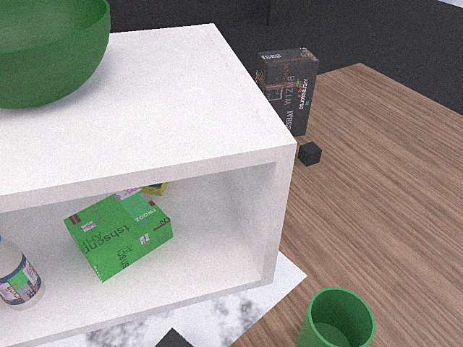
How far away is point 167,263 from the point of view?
1.554 feet

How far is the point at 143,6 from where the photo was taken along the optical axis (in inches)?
117.67

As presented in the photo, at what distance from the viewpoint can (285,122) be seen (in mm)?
691

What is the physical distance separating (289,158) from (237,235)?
0.742 feet

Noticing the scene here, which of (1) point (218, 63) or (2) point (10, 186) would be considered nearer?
(2) point (10, 186)

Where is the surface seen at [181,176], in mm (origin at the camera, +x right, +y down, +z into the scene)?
(-43, 3, 294)

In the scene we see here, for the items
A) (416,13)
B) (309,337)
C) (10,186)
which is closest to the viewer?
(10,186)

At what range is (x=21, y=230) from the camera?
513 mm

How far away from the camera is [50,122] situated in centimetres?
32.6

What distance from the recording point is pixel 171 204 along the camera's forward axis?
0.555m

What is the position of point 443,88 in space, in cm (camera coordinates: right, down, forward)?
(160.6, -64.3, 256.6)

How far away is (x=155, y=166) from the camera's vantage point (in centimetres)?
28.1

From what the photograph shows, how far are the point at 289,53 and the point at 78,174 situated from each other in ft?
1.606

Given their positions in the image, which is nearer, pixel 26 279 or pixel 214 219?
pixel 26 279

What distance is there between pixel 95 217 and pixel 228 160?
0.894 ft

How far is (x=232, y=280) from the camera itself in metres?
0.455

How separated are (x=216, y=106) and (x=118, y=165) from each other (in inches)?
4.79
